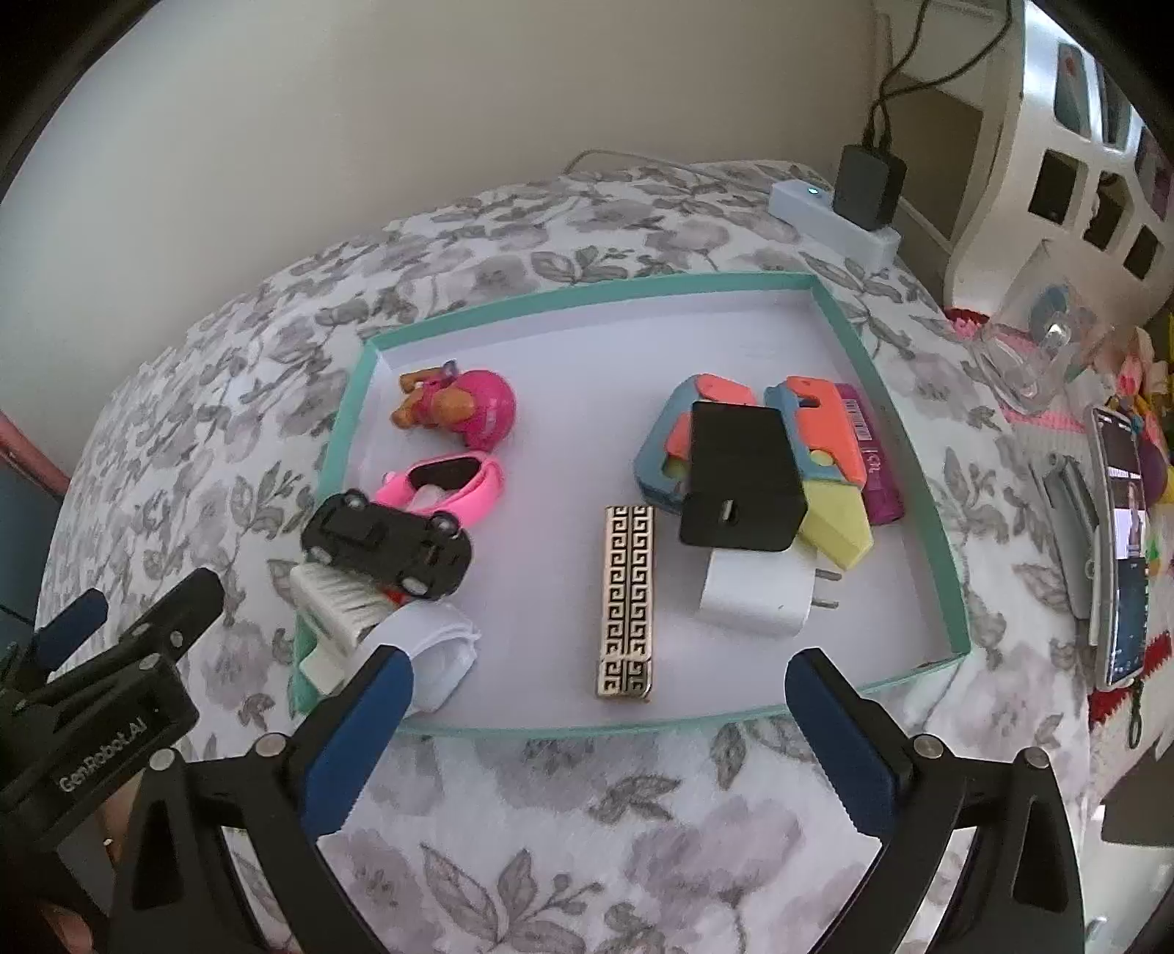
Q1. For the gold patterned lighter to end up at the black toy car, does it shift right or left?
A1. Left

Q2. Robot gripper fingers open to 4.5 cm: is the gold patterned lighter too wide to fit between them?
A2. No

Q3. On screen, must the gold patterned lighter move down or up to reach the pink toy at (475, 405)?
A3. Up

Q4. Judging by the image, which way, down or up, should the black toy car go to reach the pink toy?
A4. Up

